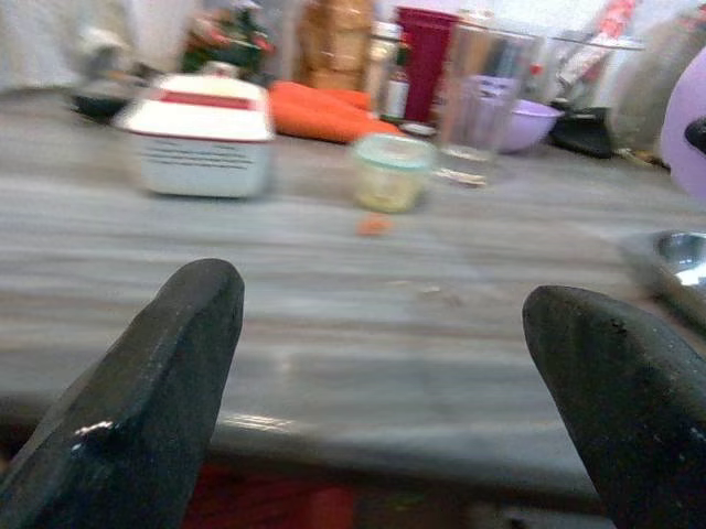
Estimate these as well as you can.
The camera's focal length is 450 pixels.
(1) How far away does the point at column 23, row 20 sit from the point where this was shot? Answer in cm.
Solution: 68.8 centimetres
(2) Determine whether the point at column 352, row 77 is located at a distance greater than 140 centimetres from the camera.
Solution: no
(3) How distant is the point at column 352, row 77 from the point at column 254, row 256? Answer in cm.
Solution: 48.9 centimetres
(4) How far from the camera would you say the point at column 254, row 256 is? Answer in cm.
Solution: 29.3 centimetres
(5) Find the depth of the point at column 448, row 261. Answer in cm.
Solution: 32.2 centimetres
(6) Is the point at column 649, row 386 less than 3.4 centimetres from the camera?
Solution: no
